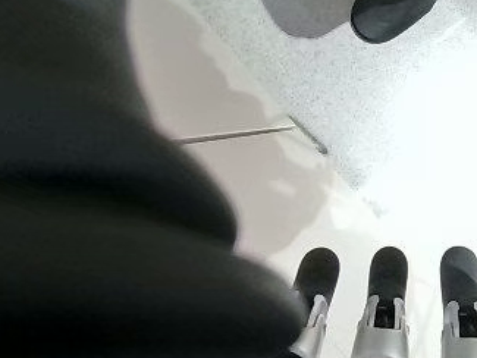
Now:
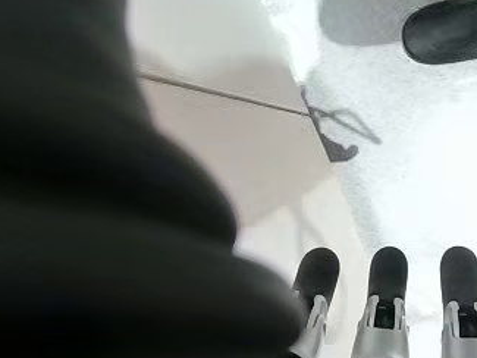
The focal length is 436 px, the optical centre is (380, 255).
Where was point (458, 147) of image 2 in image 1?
[435, 110]
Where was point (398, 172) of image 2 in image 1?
[389, 151]
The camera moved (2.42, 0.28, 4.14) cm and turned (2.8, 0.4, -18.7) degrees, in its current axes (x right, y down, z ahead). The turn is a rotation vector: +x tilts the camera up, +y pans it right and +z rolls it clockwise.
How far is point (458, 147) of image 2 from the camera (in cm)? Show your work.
In image 1: (435, 110)
Lens distortion: small
With the camera's turn undone = (435, 110) rotated by (-2.8, -0.4, 18.7) degrees = (471, 157)
Disparity in x = 471 - 458 = 13 px
Pixels from centre = 471 - 380 = 91 px
Depth = (focal length * move right - pixels from centre * move ahead) / disparity = (436 * 2.42 - 91 * 4.14) / 13 = (1055.12 - 376.74) / 13 = 678.38 / 13 = 52.2 cm
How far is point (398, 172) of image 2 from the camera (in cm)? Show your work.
In image 1: (389, 151)
Lens distortion: small
With the camera's turn undone = (389, 151) rotated by (-2.8, -0.4, 18.7) degrees = (415, 181)
Disparity in x = 415 - 398 = 17 px
Pixels from centre = 415 - 380 = 35 px
Depth = (focal length * move right - pixels from centre * move ahead) / disparity = (436 * 2.42 - 35 * 4.14) / 17 = (1055.12 - 144.9) / 17 = 910.22 / 17 = 53.5 cm
